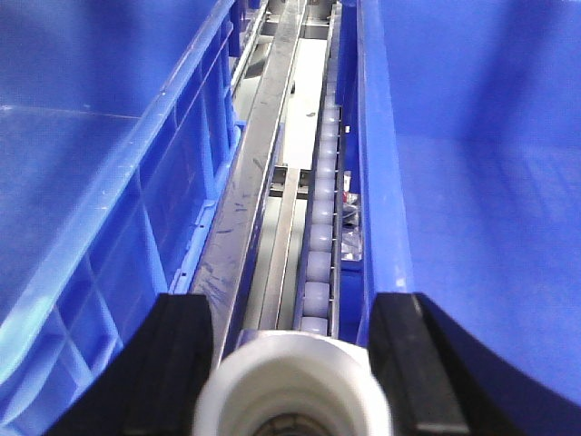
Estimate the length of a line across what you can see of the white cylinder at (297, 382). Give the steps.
Real size ≈ 3.4 cm
Edges: (206, 382), (378, 382)
Size in pixels = 378 - 206 = 172 px
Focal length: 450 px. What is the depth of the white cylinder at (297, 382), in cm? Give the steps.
Distance from the camera = focal length * real size / size in pixels = 450 * 3.4 / 172 = 8.9 cm
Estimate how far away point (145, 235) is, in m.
0.287
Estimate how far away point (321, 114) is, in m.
0.604
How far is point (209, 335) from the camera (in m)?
0.103
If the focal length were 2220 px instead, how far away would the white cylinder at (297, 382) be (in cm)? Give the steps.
Distance from the camera = focal length * real size / size in pixels = 2220 * 3.4 / 172 = 43.9 cm
